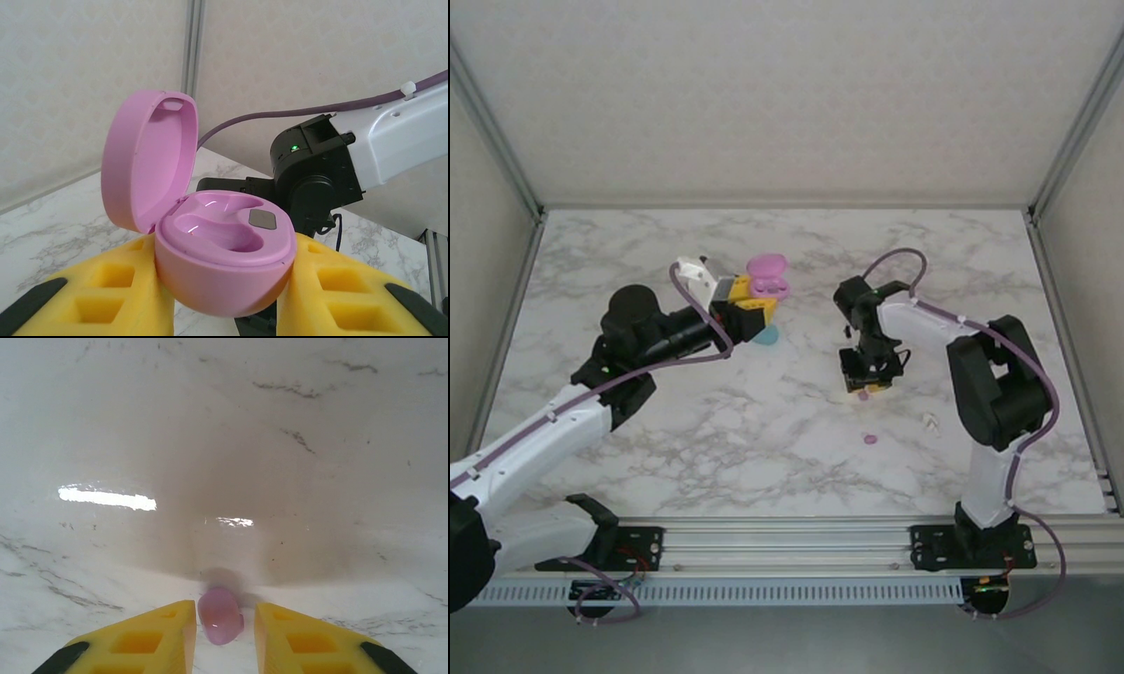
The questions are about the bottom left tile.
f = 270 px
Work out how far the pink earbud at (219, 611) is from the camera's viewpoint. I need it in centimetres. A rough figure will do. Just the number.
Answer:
9
